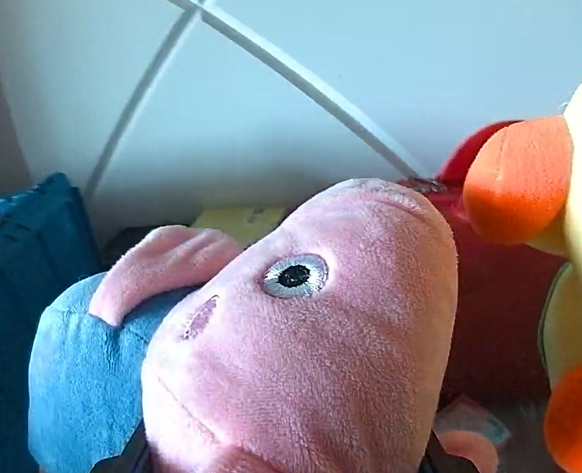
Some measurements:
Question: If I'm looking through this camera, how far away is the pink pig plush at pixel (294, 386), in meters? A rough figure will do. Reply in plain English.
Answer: The z-distance from the camera to the pink pig plush at pixel (294, 386) is 0.09m.

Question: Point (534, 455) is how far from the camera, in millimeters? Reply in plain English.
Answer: The distance between the lens and point (534, 455) is 342mm.

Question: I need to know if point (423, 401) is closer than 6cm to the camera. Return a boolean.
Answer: false

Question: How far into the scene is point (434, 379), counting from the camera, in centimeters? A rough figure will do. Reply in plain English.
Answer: The estimated depth of point (434, 379) from the camera is 9cm.

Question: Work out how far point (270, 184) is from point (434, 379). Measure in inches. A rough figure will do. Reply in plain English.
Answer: As the crow flies, point (270, 184) to point (434, 379) is 17in.

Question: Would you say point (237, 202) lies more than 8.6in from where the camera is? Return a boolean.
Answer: true

